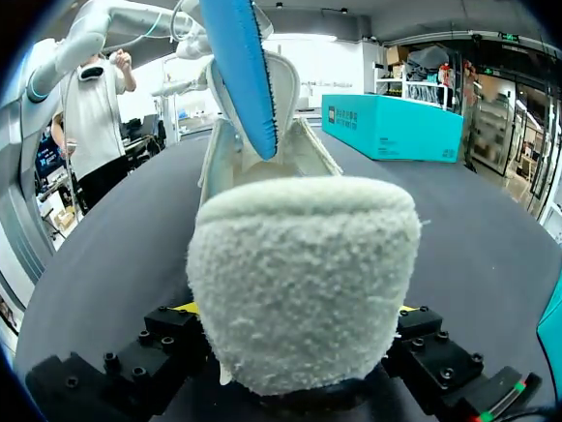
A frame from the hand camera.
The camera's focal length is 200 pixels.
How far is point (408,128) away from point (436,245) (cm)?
approx 30.8 centimeters
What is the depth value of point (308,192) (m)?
0.050 meters or so.
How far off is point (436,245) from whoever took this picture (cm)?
About 16.2 centimeters from the camera.
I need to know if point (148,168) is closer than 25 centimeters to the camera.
No
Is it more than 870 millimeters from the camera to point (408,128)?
No
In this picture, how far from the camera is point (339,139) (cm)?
The depth is 55.3 centimeters.
